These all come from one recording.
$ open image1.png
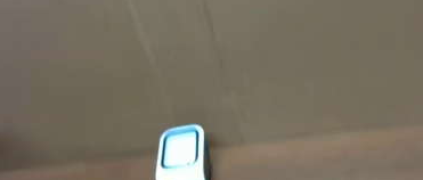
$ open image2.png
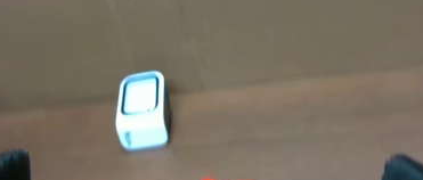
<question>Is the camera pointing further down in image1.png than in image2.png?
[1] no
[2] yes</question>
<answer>[1]</answer>
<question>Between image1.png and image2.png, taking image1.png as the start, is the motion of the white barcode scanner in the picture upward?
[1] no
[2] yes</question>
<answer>[2]</answer>
